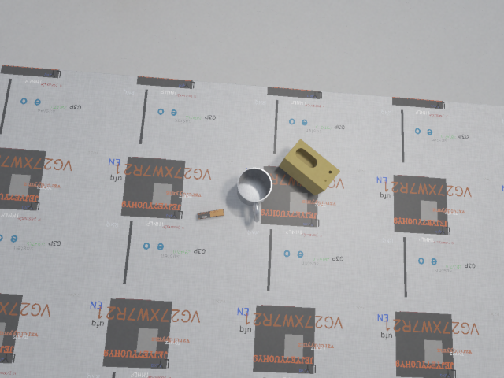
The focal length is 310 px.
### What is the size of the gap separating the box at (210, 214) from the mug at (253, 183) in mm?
43 mm

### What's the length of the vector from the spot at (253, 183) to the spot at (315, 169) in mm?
147 mm

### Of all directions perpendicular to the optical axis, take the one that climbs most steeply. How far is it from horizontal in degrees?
9°

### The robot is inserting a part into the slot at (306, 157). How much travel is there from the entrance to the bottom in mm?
28 mm

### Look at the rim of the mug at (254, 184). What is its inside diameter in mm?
67 mm

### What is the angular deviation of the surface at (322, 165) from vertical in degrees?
90°

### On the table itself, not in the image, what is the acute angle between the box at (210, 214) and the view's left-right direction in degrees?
9°

